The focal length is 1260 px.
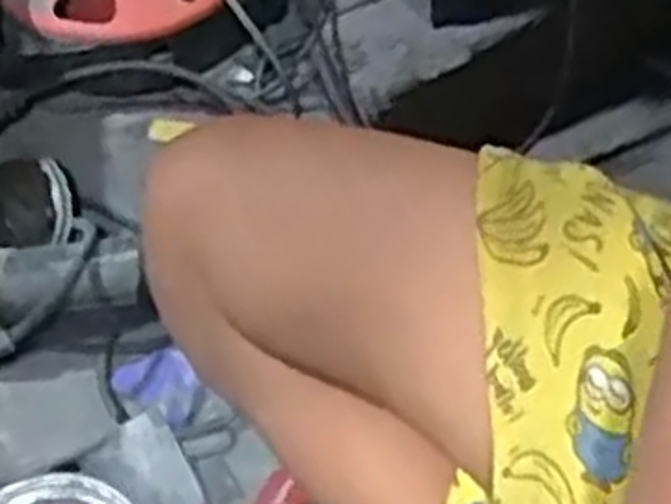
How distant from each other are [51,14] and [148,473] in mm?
339

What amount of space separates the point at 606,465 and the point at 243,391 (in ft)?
0.559

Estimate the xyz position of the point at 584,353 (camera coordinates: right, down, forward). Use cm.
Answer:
(9.6, 3.9, 49.0)

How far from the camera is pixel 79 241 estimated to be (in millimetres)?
786

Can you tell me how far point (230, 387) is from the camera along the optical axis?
56.9 cm

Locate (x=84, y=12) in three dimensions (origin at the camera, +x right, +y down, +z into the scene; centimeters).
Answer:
(-17.9, -17.1, 89.3)

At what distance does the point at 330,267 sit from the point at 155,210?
91mm

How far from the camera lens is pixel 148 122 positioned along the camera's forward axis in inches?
36.26

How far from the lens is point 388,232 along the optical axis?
0.540 metres

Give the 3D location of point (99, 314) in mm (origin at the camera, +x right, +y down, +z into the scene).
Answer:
(-149, 39, 791)

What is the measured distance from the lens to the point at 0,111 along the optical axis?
3.043 feet

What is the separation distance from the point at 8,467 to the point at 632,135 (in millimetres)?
495

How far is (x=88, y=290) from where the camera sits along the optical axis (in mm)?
769

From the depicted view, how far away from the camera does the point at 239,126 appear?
1.906 feet

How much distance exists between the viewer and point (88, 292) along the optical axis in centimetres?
77.0

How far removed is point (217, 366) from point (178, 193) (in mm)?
81

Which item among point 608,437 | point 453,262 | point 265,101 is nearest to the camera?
point 608,437

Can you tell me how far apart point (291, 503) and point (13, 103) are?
381 millimetres

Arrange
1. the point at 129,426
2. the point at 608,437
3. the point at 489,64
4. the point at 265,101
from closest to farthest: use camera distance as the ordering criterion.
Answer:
the point at 608,437 < the point at 129,426 < the point at 489,64 < the point at 265,101

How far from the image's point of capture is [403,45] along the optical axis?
0.850 m

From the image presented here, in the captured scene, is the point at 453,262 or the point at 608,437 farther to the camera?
the point at 453,262

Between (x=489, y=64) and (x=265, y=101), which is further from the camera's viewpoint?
(x=265, y=101)
